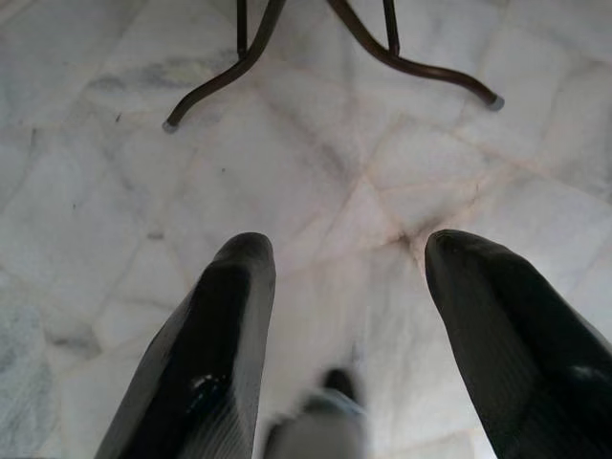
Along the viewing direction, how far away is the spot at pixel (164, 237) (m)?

Somewhere near 0.752 m.

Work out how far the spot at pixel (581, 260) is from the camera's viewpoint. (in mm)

Maybe 634 mm.

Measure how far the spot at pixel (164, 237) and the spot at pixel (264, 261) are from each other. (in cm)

They're about 71.5 cm apart.

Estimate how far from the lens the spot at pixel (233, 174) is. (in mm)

About 768 mm.

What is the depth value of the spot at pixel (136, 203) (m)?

0.789 m or so.

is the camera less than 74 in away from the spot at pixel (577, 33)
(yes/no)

Yes.

